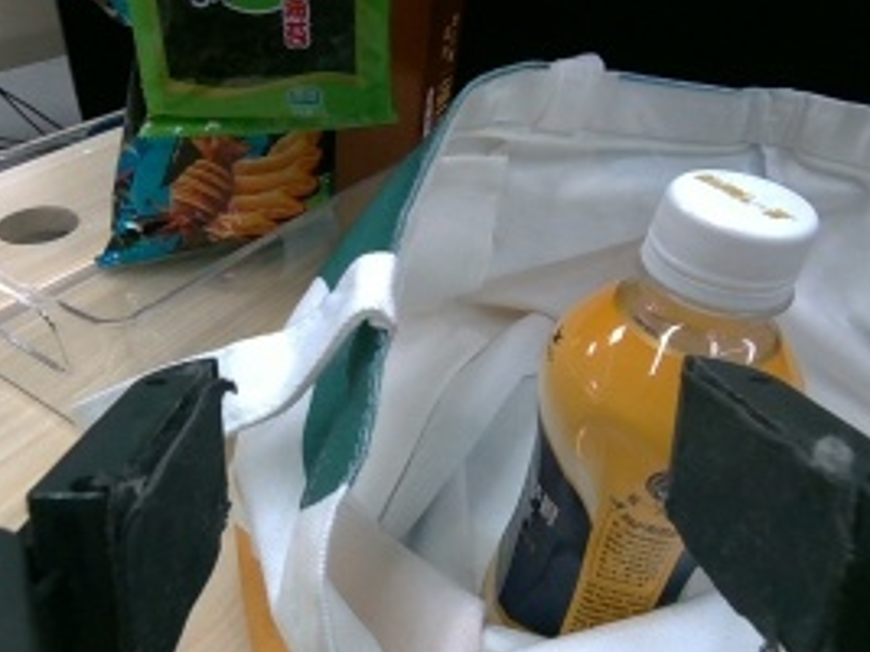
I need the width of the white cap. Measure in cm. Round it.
I'd estimate 3 cm.

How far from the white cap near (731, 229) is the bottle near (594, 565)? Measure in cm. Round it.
Just about 9 cm.

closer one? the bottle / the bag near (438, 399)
The nearer one is the bottle.

